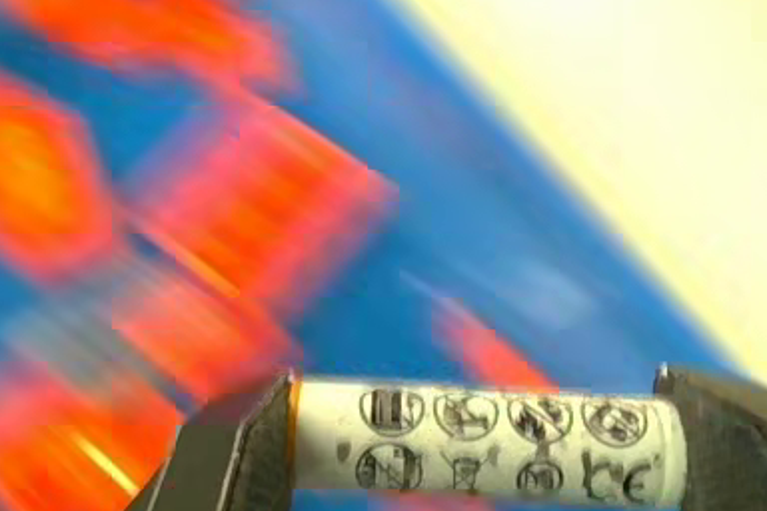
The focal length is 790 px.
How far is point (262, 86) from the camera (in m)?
0.219
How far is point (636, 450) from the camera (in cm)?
9.2
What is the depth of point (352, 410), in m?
0.094
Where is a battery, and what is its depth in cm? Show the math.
Location: (476, 444)
Opposite edges: (297, 434), (686, 454)
Span in pixels = sqrt((686 - 297)^2 + (454 - 434)^2) = 390 px
Real span ≈ 4.6 cm
Depth = focal length * real span / span in pixels = 790 * 4.6 / 390 = 9.3 cm
